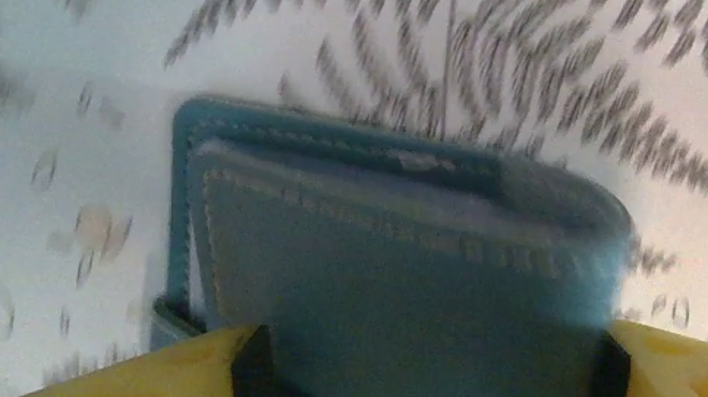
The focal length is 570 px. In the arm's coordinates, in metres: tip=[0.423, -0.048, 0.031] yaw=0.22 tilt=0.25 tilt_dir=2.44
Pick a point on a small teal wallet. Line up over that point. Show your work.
Small teal wallet: at (417, 279)
Where the gripper would land: (427, 349)
Error right in the picture: about 0.001 m
Error up in the picture: about 0.019 m
Picture right, in the arm's axes = (cos(yaw), sin(yaw)) = (cos(0.22), sin(0.22)) = (0.976, 0.218)
Picture up, in the arm's axes = (-sin(yaw), cos(yaw)) = (-0.218, 0.976)
Move = error right * picture right + error up * picture up = 0.001 * (0.976, 0.218) + 0.019 * (-0.218, 0.976) = (-0.003, 0.019) m
New position = tip + move = (0.423, -0.048) + (-0.003, 0.019) = (0.420, -0.029) m
Distance to move = sqrt((-0.003)^2 + 0.019^2) = 0.019 m
Lined up before the move (within 0.02 m)? 0.019 < 0.02, so yes
